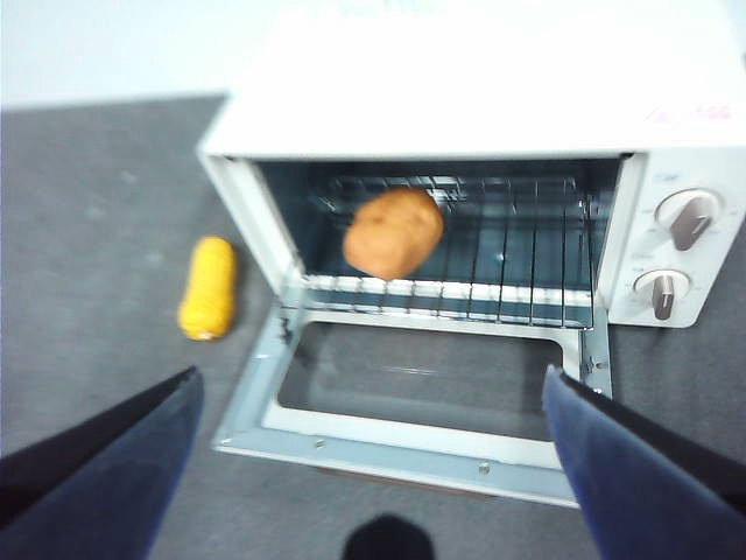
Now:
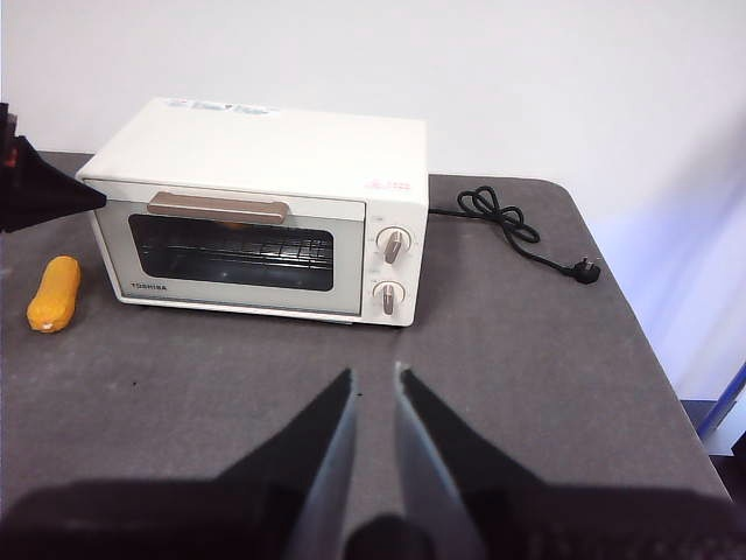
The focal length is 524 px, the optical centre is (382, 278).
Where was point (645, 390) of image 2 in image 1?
out of view
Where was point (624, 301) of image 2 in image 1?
out of view
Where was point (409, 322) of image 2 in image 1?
[689, 323]
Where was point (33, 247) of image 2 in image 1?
[182, 224]
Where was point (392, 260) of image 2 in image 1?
[687, 246]
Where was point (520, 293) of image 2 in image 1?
out of view
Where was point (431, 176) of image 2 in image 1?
hidden
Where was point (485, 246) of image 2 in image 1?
out of view
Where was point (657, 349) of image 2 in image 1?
out of view
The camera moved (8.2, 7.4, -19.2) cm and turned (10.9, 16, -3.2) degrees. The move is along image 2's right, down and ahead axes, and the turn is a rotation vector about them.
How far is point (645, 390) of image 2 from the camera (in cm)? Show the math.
Same point in image 1: out of view, so can't triangulate
Estimated depth ≈ 63.8 cm
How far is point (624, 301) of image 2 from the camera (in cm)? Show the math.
Same point in image 1: out of view, so can't triangulate
Estimated depth ≈ 76.5 cm
